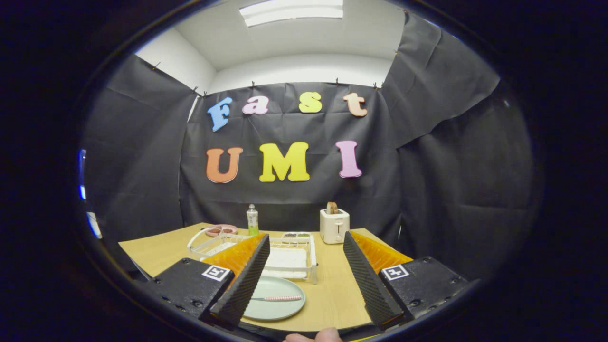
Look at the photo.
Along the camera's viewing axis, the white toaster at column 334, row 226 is 66 centimetres out.
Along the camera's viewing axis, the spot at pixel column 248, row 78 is 125 centimetres out.
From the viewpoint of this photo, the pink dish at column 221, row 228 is 76 centimetres away.
